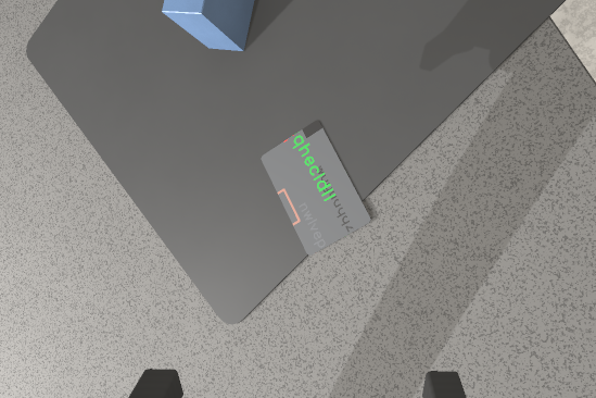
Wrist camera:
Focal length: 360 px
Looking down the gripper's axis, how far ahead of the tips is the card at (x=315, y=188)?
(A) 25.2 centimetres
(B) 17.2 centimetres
B

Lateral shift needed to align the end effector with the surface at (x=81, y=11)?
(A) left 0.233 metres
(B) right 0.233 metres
A

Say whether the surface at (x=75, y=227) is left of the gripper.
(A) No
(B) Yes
B

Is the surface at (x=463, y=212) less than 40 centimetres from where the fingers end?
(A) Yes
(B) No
A

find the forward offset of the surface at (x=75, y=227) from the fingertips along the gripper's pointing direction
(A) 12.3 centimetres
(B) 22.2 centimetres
B

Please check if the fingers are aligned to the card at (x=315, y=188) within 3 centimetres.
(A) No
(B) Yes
B

